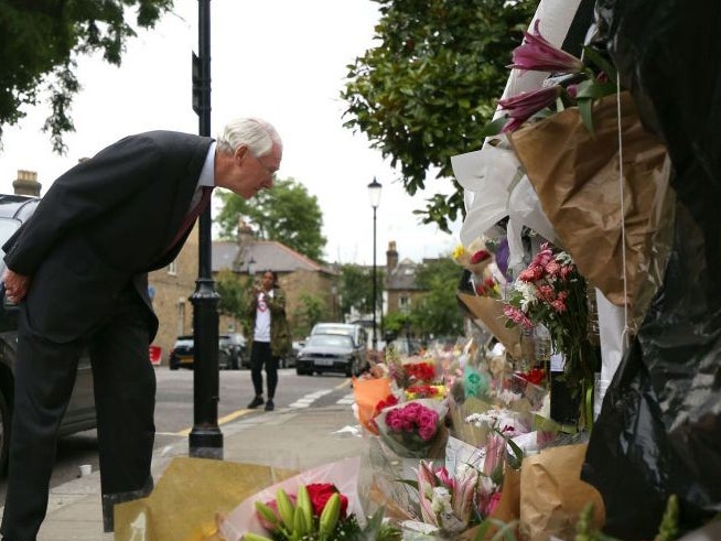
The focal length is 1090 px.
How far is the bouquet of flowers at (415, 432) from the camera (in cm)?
471.1
